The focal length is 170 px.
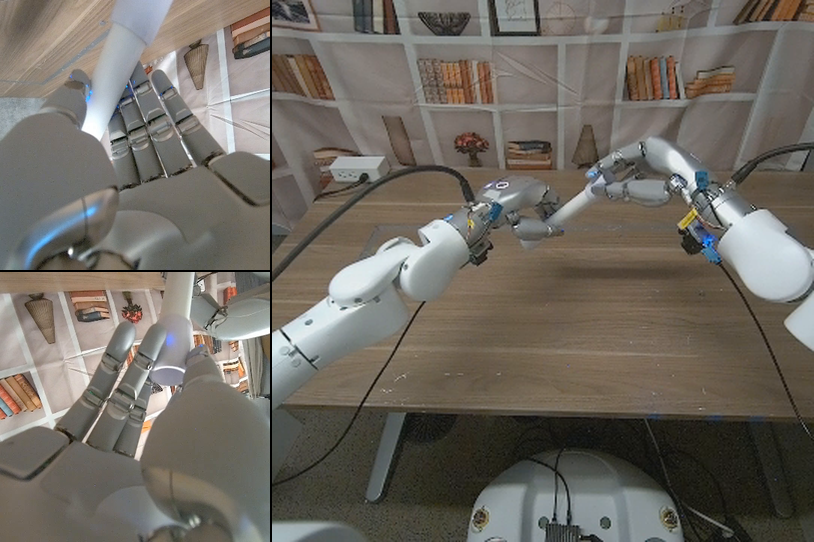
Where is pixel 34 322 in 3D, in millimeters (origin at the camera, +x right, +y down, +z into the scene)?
(-300, -233, 508)

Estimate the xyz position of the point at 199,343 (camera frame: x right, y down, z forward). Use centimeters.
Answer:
(32.9, -29.9, 86.6)

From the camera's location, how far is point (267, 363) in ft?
5.30

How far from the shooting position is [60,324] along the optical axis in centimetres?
54.4

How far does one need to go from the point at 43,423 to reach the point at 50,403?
0.07 metres

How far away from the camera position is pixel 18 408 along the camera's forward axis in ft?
1.63

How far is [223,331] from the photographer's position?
0.19 metres

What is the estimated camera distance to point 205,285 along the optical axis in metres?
0.81

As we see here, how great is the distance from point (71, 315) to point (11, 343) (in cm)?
19.8

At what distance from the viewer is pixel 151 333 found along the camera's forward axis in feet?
0.38

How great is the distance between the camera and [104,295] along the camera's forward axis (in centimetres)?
61.3

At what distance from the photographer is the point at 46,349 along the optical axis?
52.8 centimetres

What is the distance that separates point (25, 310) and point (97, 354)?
230 mm

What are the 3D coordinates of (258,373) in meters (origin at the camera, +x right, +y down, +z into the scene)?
(1.218, -0.302, 1.658)

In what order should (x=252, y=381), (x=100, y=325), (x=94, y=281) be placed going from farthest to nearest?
1. (x=252, y=381)
2. (x=100, y=325)
3. (x=94, y=281)

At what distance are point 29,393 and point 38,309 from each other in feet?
0.76

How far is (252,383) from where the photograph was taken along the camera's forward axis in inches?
65.32

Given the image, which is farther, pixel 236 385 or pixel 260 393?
pixel 260 393

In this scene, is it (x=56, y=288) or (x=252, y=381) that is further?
(x=252, y=381)

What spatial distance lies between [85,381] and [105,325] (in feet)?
0.67

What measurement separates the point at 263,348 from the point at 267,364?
0.15 metres

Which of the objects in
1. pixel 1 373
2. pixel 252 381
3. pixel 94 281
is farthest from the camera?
pixel 252 381
